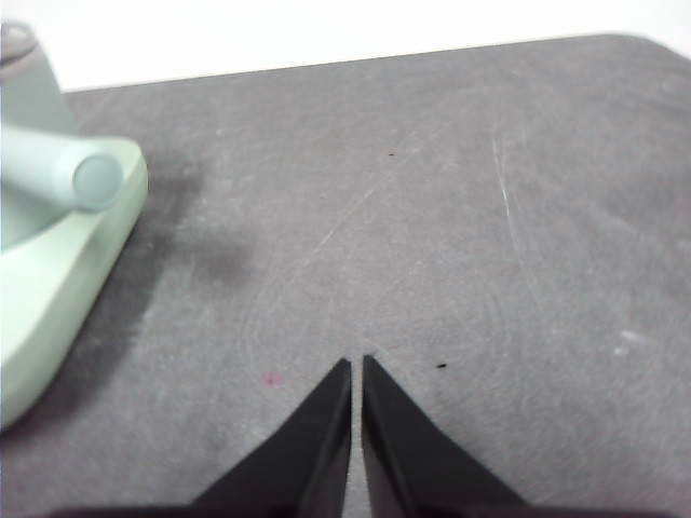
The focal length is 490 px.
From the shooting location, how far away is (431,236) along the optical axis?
1.123 ft

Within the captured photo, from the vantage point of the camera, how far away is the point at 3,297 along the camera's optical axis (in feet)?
0.771

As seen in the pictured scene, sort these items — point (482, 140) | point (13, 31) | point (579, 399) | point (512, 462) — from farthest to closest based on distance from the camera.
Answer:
point (482, 140) → point (13, 31) → point (579, 399) → point (512, 462)

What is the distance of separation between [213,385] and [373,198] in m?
0.198

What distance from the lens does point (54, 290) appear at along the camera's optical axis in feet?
0.783

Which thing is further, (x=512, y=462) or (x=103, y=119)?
(x=103, y=119)

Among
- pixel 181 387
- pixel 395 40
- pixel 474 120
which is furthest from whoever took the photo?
pixel 395 40

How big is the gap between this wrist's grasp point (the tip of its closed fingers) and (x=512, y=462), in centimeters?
12.5

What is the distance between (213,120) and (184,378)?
1.178 ft

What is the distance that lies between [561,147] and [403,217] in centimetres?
17.6

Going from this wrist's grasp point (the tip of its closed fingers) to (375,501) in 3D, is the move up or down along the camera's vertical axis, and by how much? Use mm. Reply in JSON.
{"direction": "down", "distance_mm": 24}

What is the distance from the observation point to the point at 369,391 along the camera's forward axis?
3.99 inches

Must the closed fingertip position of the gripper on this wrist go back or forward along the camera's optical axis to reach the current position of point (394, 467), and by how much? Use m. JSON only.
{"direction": "back", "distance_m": 0.045}

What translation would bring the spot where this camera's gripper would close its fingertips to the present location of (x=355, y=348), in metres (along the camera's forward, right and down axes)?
(0.143, 0.000, 0.020)

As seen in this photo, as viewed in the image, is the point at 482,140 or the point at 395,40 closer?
the point at 482,140

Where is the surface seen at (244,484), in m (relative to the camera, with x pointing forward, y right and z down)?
(0.071, -0.016, 0.033)

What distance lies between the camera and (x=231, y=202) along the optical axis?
397 millimetres

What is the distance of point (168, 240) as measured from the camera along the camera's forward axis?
36.0 cm

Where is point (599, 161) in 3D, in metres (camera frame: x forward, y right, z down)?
(0.408, 0.205, -0.080)

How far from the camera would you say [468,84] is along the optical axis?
0.567m

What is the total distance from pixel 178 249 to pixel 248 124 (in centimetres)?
22.0

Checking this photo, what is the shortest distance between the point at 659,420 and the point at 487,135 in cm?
30.5

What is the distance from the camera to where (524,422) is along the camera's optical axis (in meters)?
0.225

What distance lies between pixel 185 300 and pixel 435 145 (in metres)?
0.269

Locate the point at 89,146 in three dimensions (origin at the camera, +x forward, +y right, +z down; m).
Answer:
(0.207, -0.112, -0.047)

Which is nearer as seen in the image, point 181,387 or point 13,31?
point 181,387

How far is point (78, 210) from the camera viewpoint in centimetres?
21.4
